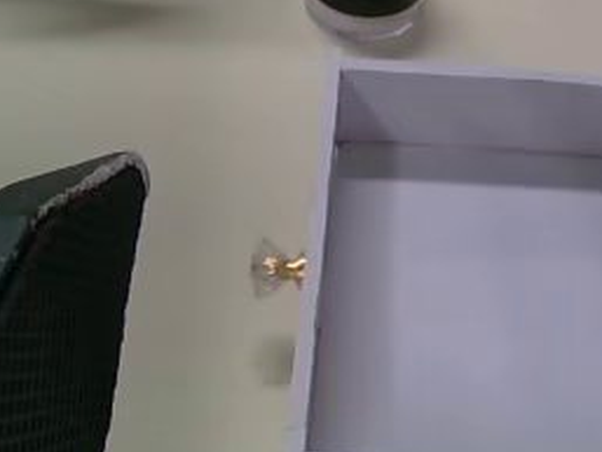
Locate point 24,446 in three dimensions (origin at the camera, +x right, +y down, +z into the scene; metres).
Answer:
(-0.021, 0.016, 0.074)

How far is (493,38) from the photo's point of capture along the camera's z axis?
397mm

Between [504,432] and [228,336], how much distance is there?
93 millimetres

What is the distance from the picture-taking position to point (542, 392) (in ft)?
0.976

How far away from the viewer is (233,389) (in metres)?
0.302

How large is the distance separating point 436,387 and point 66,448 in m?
0.230

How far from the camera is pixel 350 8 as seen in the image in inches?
14.86

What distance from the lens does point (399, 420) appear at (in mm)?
295

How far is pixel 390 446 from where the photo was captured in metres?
0.288

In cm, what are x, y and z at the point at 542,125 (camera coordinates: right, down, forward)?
(8.6, -3.6, 32.2)

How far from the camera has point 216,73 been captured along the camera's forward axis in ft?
1.237

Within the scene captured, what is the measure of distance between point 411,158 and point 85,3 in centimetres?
16.3

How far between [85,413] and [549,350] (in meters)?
0.242

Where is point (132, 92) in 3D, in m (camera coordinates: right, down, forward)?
(-0.066, -0.054, 0.370)

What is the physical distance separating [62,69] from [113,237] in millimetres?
298

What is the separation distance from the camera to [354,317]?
312 millimetres

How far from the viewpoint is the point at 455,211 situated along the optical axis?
0.330m
